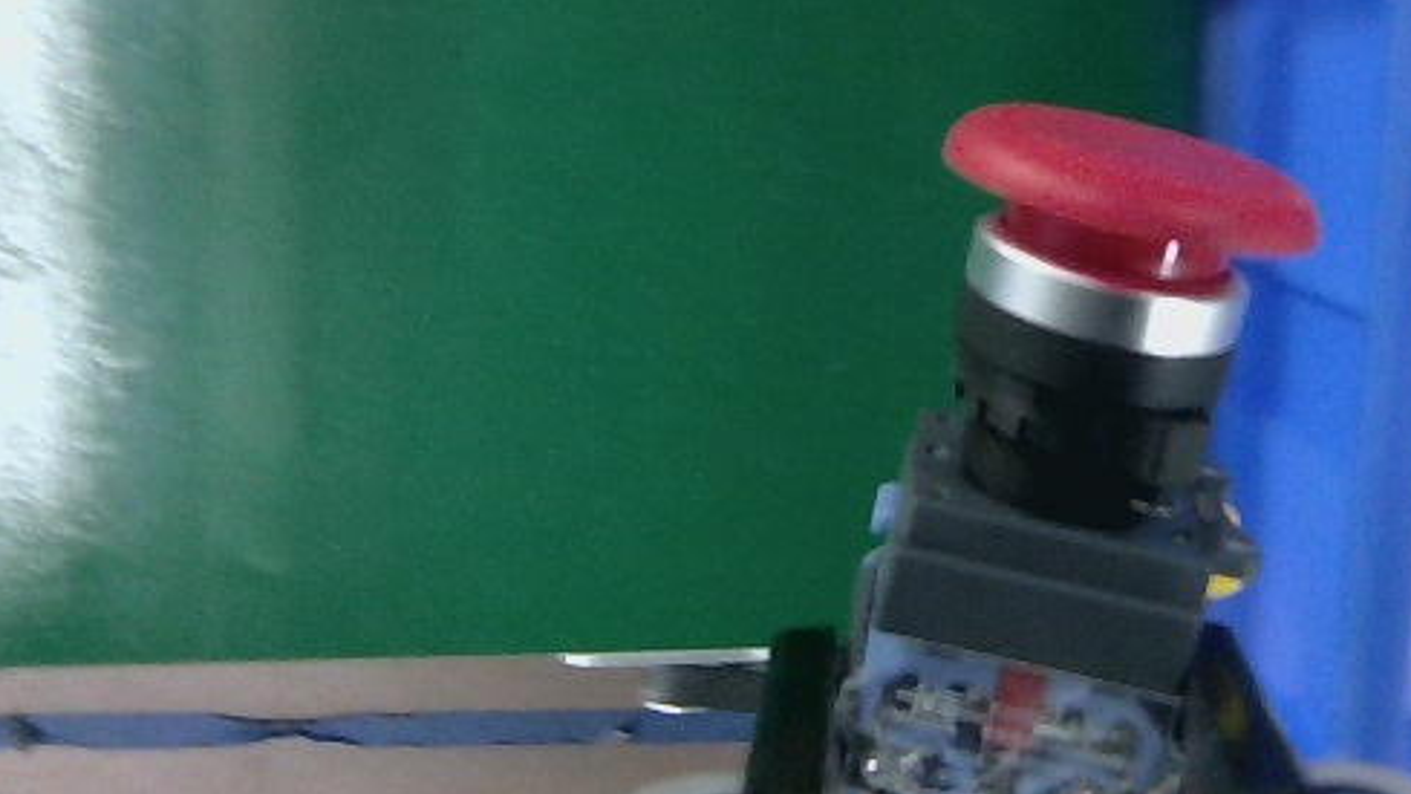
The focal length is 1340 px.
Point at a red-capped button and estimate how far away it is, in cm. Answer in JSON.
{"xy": [1135, 206], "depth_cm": 13.9}
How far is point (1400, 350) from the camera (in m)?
0.227
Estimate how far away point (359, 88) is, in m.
0.272
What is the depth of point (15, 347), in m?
0.269
